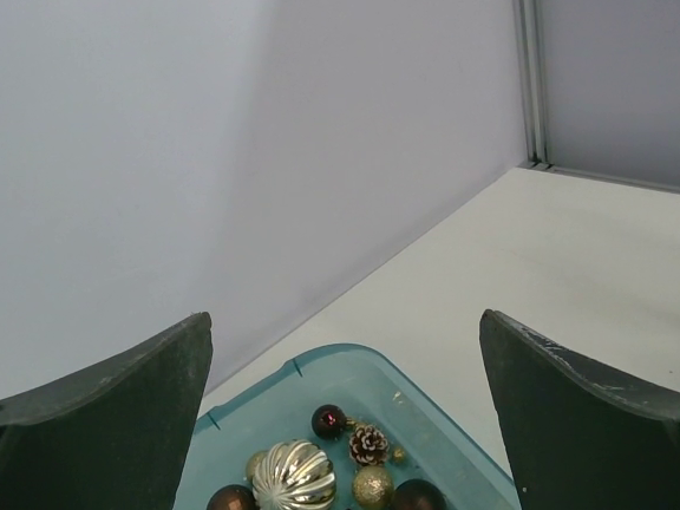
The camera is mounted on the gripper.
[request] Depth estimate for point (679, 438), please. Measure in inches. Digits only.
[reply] 2.3
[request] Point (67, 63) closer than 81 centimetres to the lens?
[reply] Yes.
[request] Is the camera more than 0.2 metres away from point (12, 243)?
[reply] Yes.
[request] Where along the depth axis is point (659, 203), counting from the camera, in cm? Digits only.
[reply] 64.3
